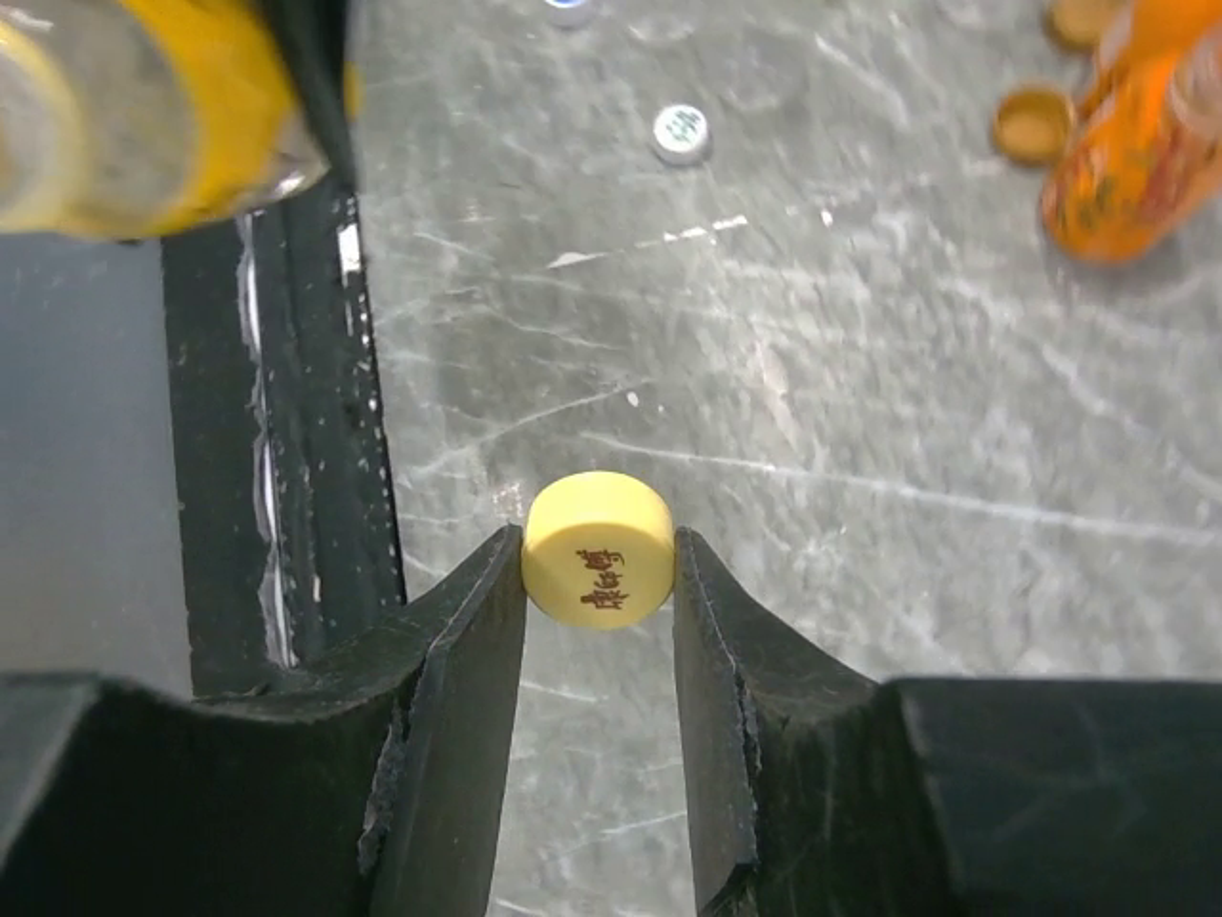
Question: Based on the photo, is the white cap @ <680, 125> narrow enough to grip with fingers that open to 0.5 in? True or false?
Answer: false

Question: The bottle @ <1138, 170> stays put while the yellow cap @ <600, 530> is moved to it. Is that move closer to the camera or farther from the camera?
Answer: farther

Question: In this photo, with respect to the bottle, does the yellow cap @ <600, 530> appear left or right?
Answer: left

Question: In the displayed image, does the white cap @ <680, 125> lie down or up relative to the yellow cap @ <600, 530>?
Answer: up

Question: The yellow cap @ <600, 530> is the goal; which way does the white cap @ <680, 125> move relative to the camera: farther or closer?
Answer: closer

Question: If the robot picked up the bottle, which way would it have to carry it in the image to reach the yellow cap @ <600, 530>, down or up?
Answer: down

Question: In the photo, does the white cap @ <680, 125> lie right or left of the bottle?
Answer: left

